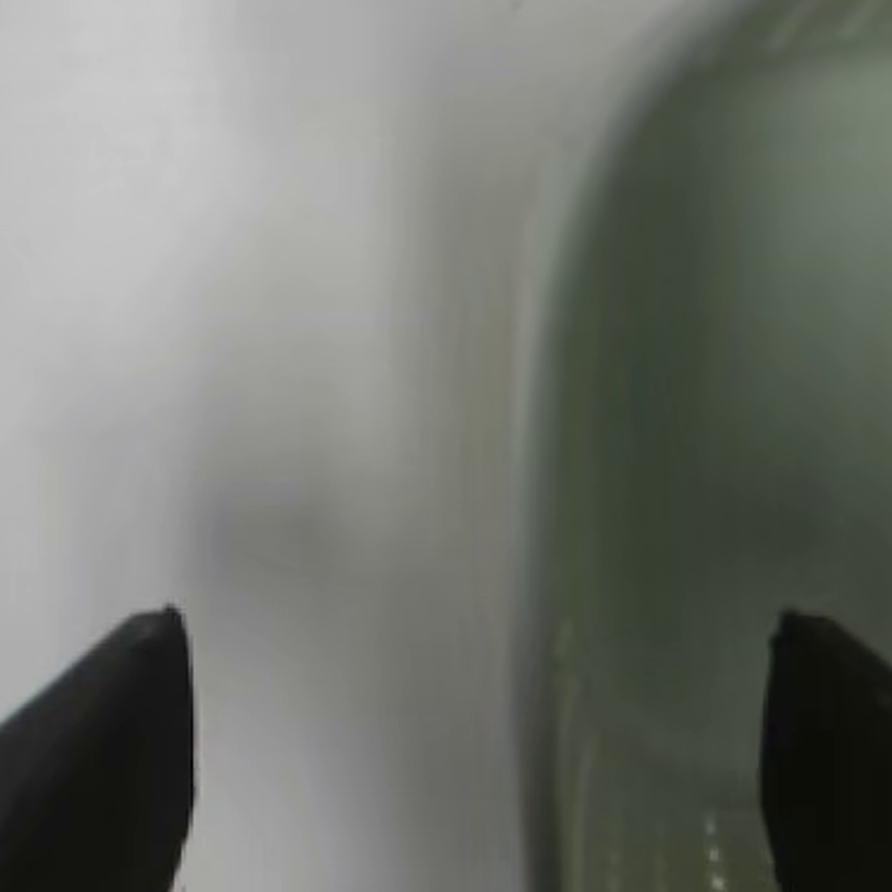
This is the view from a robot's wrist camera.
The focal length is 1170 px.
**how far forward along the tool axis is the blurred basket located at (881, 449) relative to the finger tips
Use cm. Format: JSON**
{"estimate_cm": 6.5}

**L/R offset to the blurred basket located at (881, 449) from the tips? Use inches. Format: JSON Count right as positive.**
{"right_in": 2.4}

